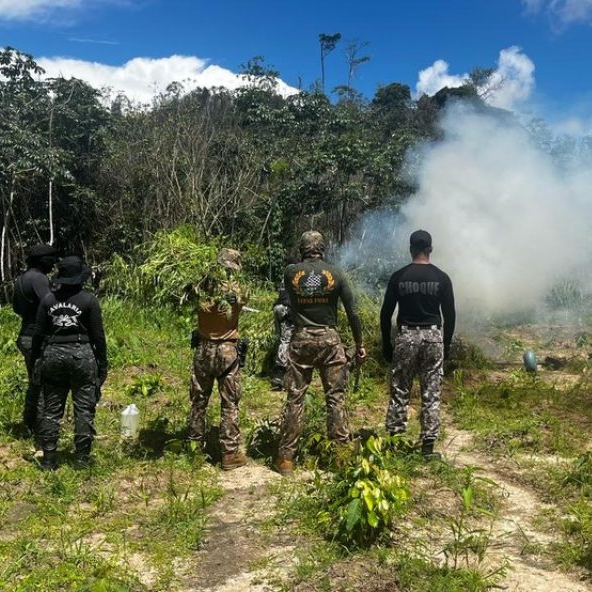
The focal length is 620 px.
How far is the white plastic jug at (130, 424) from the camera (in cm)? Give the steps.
Edge pixels: (131, 403), (129, 439)
Actual size ≈ 31.8 cm
Apparent size = √((131 - 129)² + (439 - 403)²) = 36 px
Depth = focal length × actual size / apparent size = 620 × 31.8 / 36 = 547.7 cm
